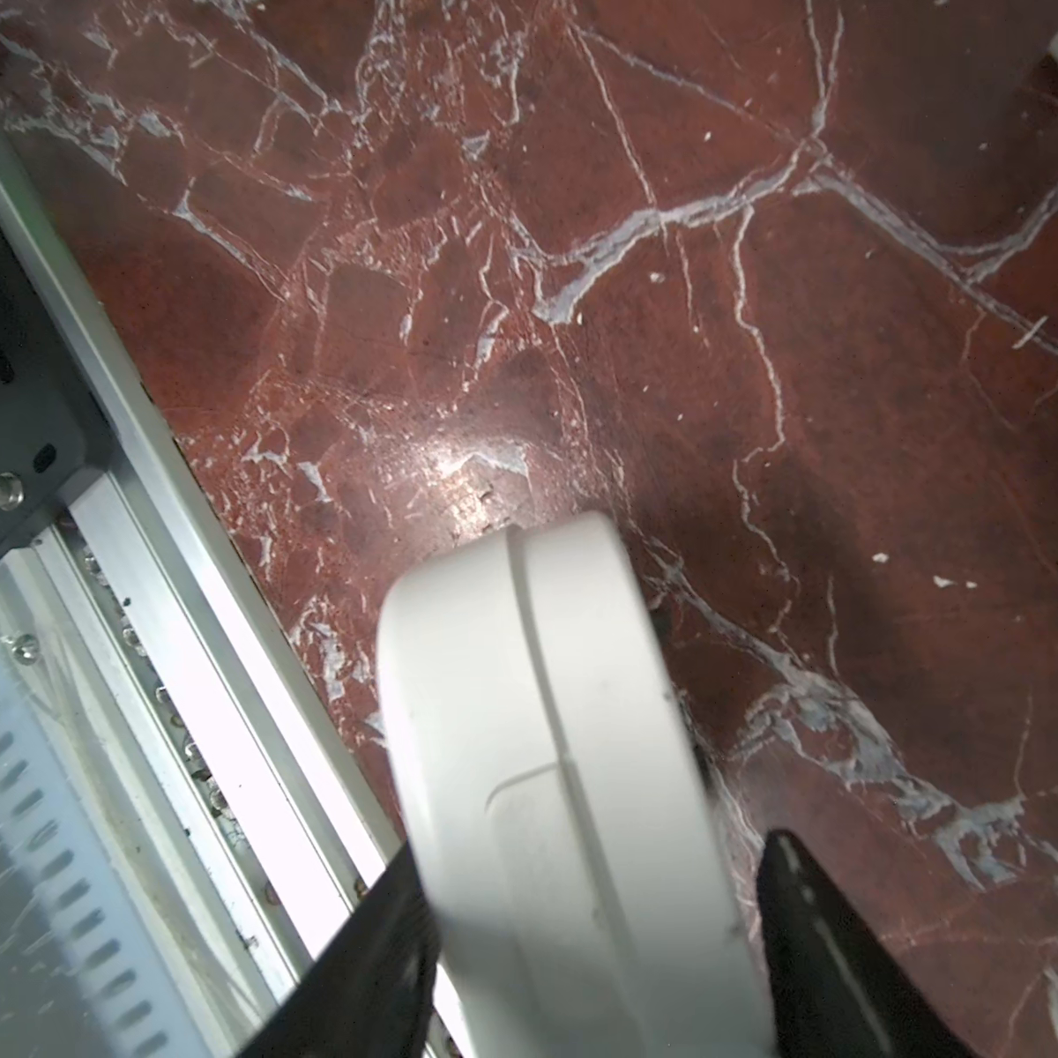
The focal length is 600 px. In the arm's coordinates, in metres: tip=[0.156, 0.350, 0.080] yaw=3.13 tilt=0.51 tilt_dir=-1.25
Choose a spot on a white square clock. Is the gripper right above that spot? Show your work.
White square clock: pixel (552, 715)
Going straight down, the gripper lands at: (600, 860)
Error right in the picture: about -0.003 m
Error up in the picture: about 0.027 m
Picture right, in the arm's axes = (cos(yaw), sin(yaw)) = (cos(3.13), sin(3.13)) = (-1.000, 0.012)
Picture up, in the arm's axes = (-sin(yaw), cos(yaw)) = (-0.012, -1.000)
Move = error right * picture right + error up * picture up = -0.003 * (-1.000, 0.012) + 0.027 * (-0.012, -1.000) = (0.003, -0.027) m
New position = tip + move = (0.156, 0.350) + (0.003, -0.027) = (0.159, 0.323) m
Length of the move = sqrt(0.003^2 + (-0.027)^2) = 0.027 m
Lined up (within 0.02 m)? 0.027 >= 0.02, so no
